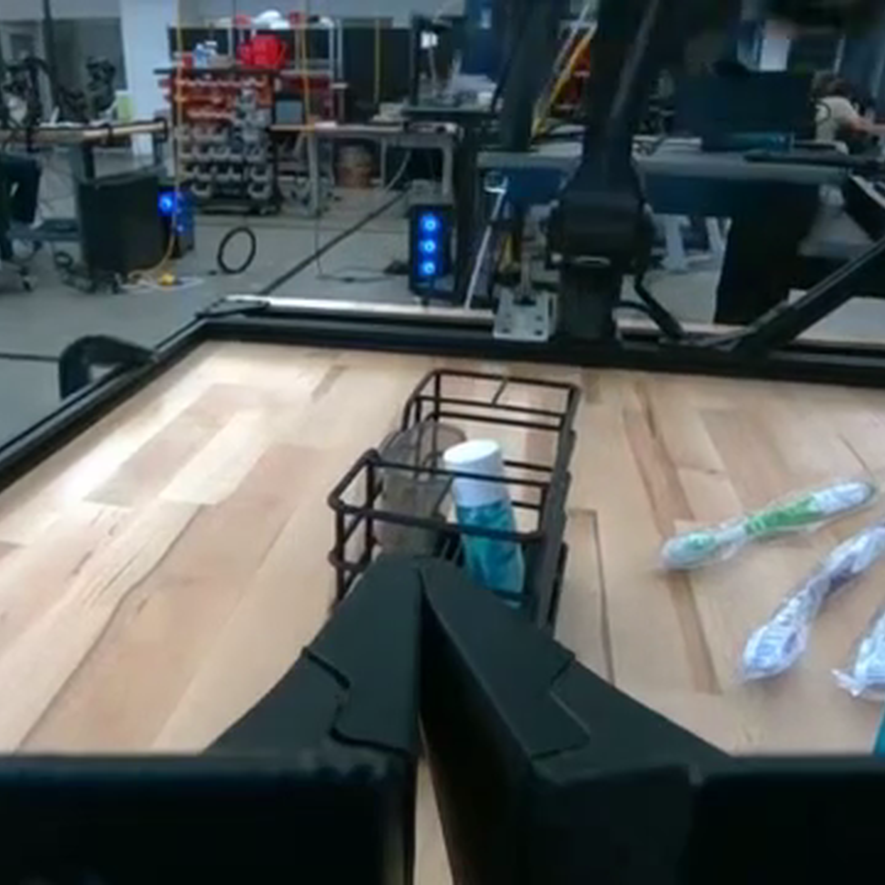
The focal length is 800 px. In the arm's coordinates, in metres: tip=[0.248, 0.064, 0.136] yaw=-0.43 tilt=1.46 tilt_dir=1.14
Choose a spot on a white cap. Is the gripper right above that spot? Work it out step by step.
White cap: at (473, 460)
Where the gripper would land: below the picture
Gap right in the picture ≈ 0.049 m
Gap up in the picture ≈ 0.231 m
Picture right, in the arm's axes = (cos(yaw), sin(yaw)) = (cos(-0.43), sin(-0.43)) = (0.909, -0.417)
Picture up, in the arm's axes = (-sin(yaw), cos(yaw)) = (0.417, 0.909)
Move = gap right · picture right + gap up · picture up = 0.049 · (0.909, -0.417) + 0.231 · (0.417, 0.909) = (0.141, 0.190) m
Target = tip + move = (0.248, 0.064) + (0.141, 0.190) = (0.389, 0.254) m
Length of the move = √(0.141² + 0.190²) = 0.237 m
Lined up (within 0.02 m)? 0.237 ≥ 0.02, so no
